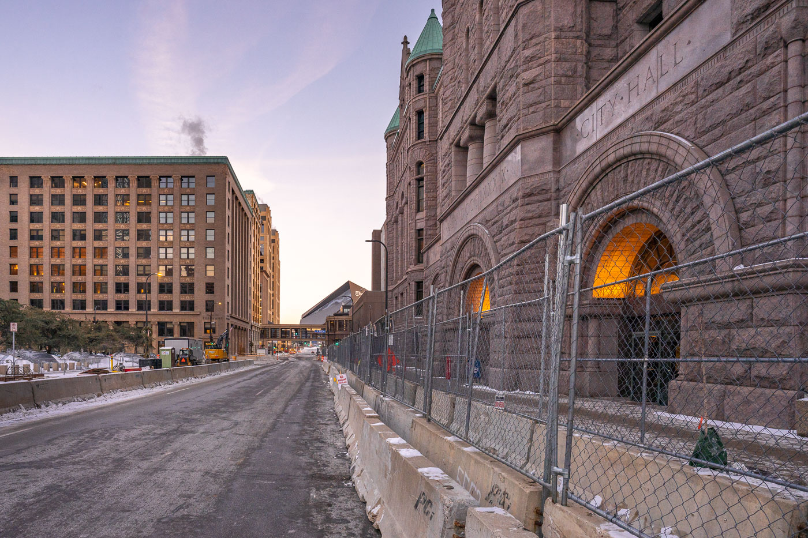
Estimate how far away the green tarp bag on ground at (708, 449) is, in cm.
407.8
